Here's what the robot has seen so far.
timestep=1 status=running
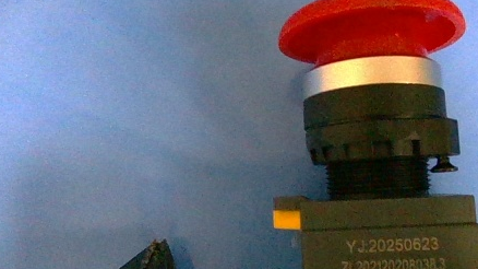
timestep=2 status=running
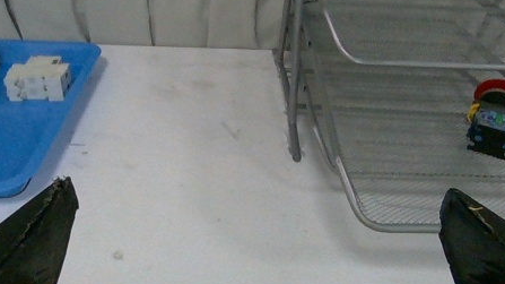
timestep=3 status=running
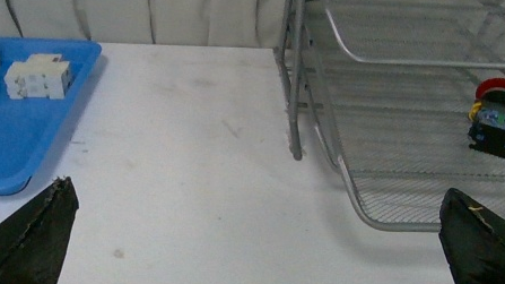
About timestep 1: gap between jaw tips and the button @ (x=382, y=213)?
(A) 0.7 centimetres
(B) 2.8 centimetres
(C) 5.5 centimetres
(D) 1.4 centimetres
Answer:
B
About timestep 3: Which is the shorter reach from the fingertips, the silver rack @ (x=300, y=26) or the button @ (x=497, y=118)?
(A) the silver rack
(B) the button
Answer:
B
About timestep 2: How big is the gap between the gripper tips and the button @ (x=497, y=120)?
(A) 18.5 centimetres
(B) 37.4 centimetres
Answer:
B
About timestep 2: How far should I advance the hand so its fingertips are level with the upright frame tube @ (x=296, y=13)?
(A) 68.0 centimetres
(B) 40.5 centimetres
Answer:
B
